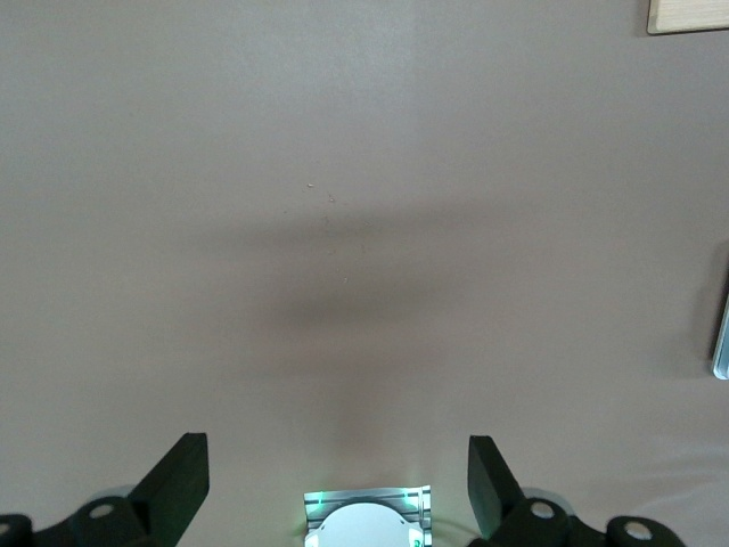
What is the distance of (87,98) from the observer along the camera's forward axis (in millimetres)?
479

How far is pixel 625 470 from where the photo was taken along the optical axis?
0.680m

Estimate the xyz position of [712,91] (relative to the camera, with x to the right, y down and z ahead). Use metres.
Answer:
(0.389, -0.211, 0.495)

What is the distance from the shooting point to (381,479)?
2.207 ft

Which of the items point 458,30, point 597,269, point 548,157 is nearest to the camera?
point 458,30

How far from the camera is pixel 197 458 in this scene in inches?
5.59

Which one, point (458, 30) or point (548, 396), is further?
point (548, 396)

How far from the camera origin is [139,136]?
0.494 m

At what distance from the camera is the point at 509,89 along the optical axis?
48.9 centimetres

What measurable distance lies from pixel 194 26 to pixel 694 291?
0.685m

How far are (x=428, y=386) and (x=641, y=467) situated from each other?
0.374 m

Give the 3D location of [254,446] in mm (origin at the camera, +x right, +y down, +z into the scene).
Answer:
(-166, 246, 645)

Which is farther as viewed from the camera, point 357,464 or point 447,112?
point 357,464

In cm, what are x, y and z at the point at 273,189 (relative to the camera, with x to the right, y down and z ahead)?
(-11.1, -10.4, 51.9)

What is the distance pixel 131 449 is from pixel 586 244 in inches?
27.25

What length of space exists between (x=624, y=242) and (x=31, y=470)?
35.05 inches

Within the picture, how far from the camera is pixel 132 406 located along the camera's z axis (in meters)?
0.616

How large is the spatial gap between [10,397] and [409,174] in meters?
0.619

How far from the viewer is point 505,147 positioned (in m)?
0.510

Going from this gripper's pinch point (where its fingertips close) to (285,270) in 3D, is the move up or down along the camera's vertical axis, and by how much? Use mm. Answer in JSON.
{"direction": "up", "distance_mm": 72}

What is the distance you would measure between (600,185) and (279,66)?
1.303 ft

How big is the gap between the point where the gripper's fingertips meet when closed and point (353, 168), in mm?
397

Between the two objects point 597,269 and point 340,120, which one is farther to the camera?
point 597,269

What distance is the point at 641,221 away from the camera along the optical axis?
1.786ft

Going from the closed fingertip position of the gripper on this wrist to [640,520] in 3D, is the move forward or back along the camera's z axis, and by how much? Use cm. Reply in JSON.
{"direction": "back", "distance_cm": 6.7}

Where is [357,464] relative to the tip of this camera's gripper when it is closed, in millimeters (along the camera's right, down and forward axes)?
(-6, 217, 497)

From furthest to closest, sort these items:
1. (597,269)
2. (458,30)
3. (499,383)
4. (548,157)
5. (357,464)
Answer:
(357,464)
(499,383)
(597,269)
(548,157)
(458,30)
